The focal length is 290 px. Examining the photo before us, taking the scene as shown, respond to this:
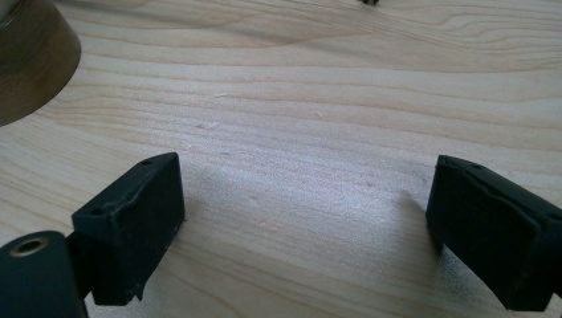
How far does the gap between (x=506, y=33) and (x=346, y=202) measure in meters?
0.12

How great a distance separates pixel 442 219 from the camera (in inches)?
3.26

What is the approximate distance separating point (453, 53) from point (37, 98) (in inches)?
7.22

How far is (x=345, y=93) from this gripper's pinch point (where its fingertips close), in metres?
0.04

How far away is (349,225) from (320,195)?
0.047ft

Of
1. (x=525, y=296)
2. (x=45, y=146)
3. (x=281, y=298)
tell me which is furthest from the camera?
(x=45, y=146)

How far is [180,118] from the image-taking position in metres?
0.12

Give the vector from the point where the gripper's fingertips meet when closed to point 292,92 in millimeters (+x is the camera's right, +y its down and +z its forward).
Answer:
(-4, -35, 11)

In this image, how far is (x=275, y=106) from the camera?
120 millimetres

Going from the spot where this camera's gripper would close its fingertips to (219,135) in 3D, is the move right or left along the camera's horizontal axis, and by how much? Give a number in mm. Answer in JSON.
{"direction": "left", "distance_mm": 33}

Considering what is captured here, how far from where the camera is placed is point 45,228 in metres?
0.10

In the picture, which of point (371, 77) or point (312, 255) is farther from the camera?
point (371, 77)

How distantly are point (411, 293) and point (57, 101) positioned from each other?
15.4cm

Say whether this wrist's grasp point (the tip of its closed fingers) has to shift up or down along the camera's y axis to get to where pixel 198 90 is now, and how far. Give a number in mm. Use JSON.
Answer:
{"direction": "up", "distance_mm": 36}

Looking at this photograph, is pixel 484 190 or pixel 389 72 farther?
pixel 389 72

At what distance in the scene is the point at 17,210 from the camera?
10.0 centimetres

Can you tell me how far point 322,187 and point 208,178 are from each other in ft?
0.14

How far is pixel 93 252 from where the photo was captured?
0.190 feet

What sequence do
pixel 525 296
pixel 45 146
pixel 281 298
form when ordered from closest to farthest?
1. pixel 525 296
2. pixel 281 298
3. pixel 45 146

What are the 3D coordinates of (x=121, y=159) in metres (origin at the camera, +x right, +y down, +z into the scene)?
(-0.061, 0.000, 0.109)

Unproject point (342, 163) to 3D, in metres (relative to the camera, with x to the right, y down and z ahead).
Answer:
(0.023, 0.002, 0.109)

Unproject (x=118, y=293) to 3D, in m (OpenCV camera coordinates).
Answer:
(-0.034, 0.029, 0.061)

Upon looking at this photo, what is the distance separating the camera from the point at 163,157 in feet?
0.27

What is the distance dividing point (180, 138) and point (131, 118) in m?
0.02

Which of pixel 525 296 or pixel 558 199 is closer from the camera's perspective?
pixel 525 296

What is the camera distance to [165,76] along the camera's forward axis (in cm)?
12.8

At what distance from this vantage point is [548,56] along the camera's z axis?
13.3cm
